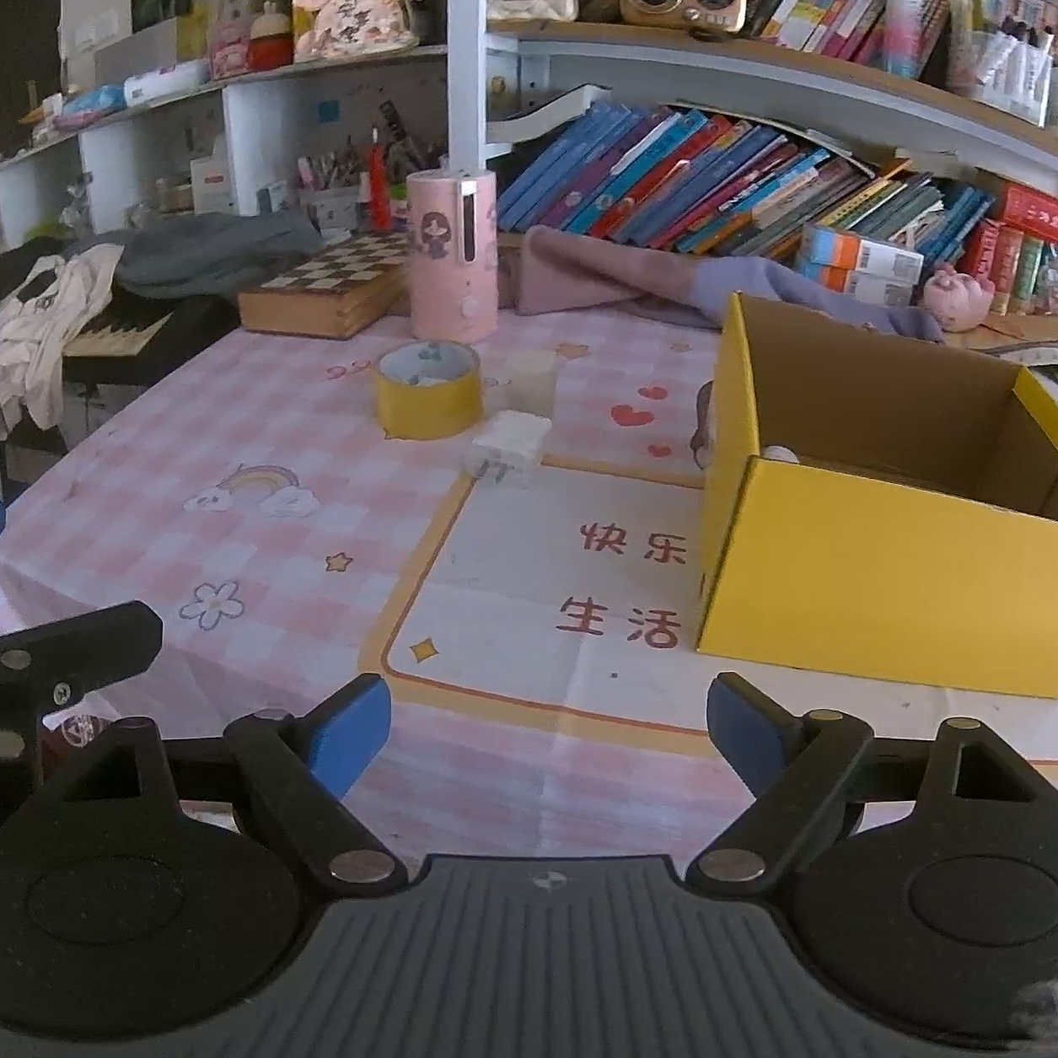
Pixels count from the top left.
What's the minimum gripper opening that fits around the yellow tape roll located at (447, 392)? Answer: Close to 7.8 cm.
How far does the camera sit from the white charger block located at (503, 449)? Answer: Looks like 40.3 cm.
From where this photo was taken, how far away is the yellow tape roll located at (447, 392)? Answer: Roughly 44.2 cm from the viewpoint.
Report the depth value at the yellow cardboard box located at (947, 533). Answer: Depth: 23.2 cm.
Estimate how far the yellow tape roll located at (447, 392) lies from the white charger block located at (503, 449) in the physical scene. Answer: approx 7.6 cm
